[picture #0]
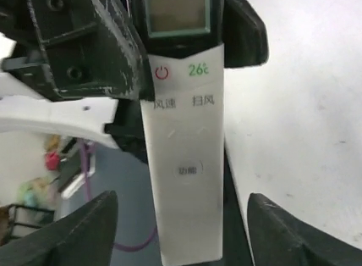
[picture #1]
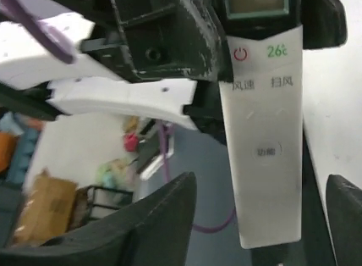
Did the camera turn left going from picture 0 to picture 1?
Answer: yes
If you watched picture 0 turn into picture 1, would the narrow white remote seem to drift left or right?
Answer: right
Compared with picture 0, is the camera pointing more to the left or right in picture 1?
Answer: left
